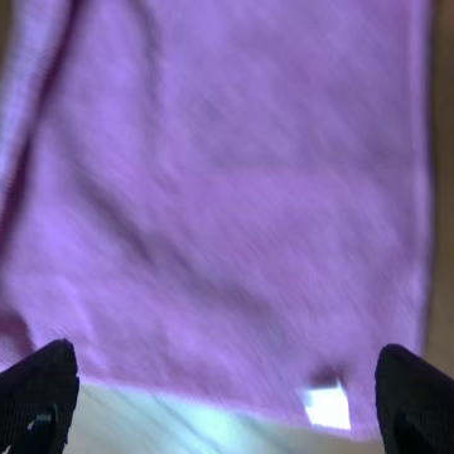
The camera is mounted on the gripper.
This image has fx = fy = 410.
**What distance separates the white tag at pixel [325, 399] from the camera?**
roughly 21.6 cm

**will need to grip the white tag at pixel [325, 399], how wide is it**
roughly 2.1 cm

